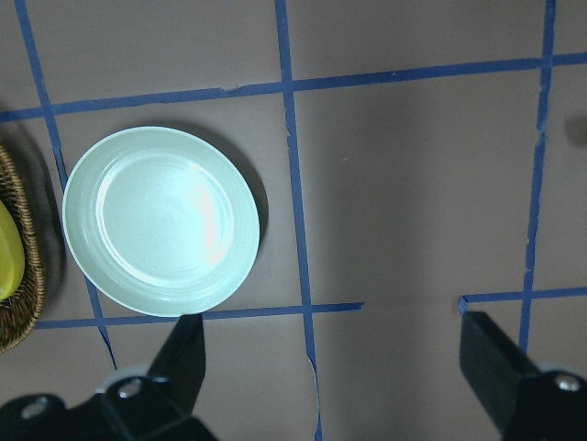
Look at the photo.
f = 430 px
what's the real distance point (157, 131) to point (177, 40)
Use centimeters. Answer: Roughly 8.6 cm in a straight line.
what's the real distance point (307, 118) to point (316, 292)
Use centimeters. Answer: Roughly 18.6 cm in a straight line.
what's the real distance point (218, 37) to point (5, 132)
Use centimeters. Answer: Roughly 23.9 cm in a straight line.
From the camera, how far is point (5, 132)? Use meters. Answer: It's 0.430 m away.
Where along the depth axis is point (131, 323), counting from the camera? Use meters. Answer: It's 0.492 m away.
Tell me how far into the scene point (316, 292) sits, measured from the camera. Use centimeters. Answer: It's 47.1 cm away.
